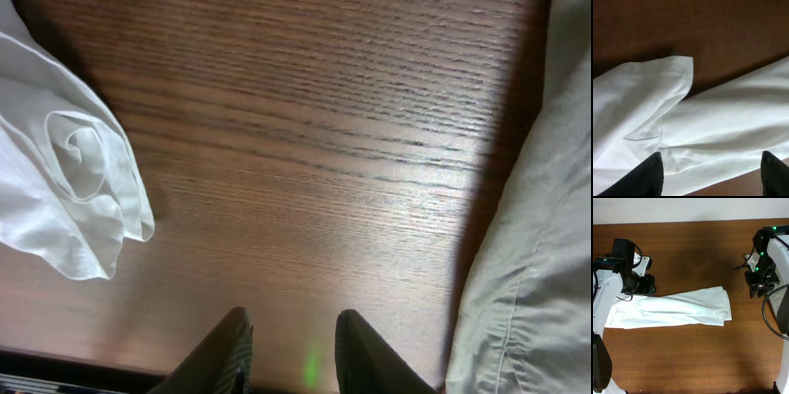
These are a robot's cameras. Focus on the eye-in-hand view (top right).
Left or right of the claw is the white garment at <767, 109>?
Easy: right.
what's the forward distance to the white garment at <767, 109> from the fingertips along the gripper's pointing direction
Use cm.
I'd say 12.6 cm.
